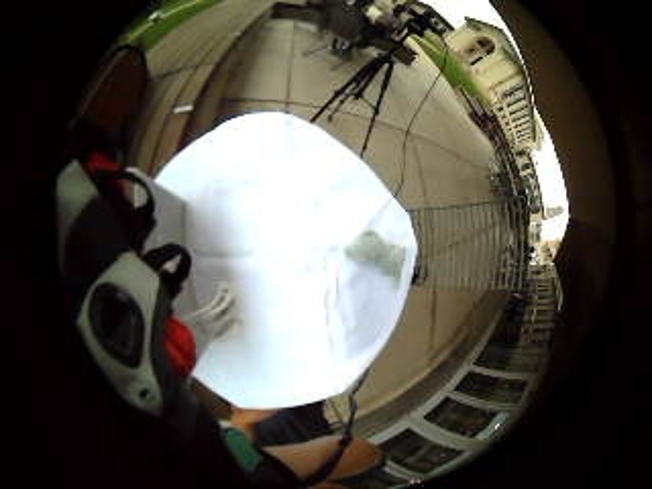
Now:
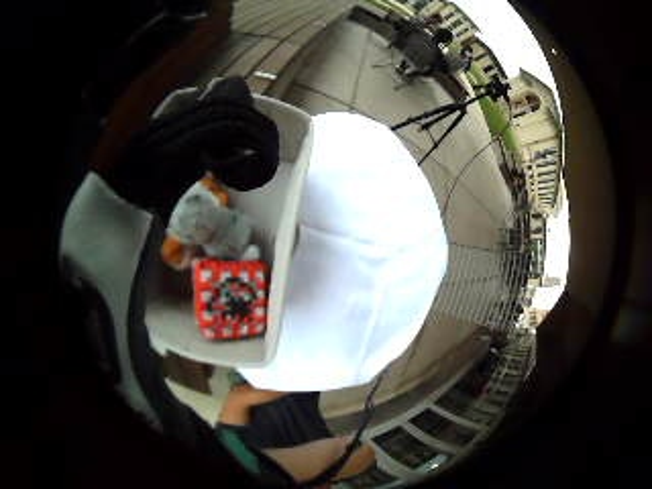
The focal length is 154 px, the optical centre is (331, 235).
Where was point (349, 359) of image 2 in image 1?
[315, 375]
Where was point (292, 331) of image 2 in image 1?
[239, 357]
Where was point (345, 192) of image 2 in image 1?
[240, 206]
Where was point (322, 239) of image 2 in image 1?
[230, 264]
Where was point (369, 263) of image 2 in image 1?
[294, 274]
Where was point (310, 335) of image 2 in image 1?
[258, 359]
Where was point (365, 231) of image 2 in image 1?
[276, 239]
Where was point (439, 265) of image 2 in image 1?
[403, 244]
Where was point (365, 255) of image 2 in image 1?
[285, 266]
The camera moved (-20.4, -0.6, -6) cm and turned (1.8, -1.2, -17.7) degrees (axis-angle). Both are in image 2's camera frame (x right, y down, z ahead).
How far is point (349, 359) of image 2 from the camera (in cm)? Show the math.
Match in image 1: (315, 375)
Lens distortion: too large to triangulate
Depth by eye ≈ 36.7 cm
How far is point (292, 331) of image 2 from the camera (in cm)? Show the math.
Match in image 1: (239, 357)
Lens distortion: too large to triangulate
Depth by eye ≈ 32.4 cm
